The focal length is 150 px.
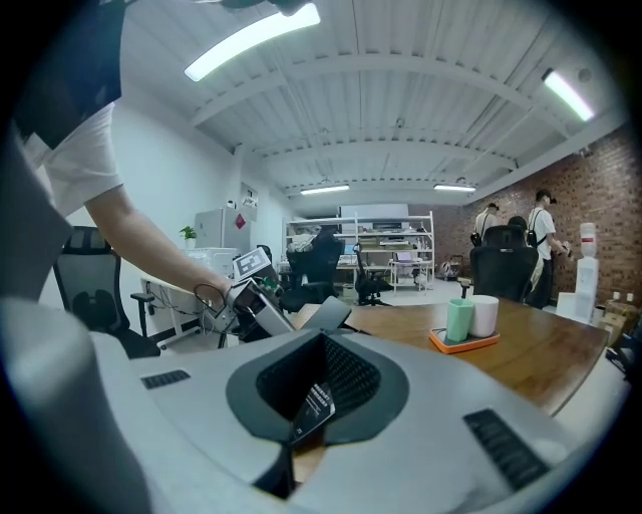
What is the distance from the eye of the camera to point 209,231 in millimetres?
1458

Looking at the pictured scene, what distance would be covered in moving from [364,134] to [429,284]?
502.1 centimetres

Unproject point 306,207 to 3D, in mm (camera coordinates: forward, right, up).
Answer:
(4200, -420, 1370)

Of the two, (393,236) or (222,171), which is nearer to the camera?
(222,171)

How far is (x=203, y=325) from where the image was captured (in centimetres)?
147.4

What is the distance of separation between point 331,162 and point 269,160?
48.92 inches

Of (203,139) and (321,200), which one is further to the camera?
(321,200)

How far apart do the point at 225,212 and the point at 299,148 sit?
186.6 centimetres

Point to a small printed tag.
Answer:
(315, 402)

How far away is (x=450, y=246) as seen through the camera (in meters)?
4.850

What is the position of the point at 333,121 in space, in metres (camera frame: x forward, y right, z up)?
(1.769, 0.178, 1.925)

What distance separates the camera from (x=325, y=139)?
7.072 ft

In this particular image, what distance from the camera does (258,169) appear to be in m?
2.505

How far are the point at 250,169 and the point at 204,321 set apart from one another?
244.2 centimetres

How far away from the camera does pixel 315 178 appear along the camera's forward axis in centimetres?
350.2

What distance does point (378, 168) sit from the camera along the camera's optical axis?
2.982 meters

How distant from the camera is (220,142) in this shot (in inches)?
70.15

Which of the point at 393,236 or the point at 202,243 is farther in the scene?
the point at 393,236
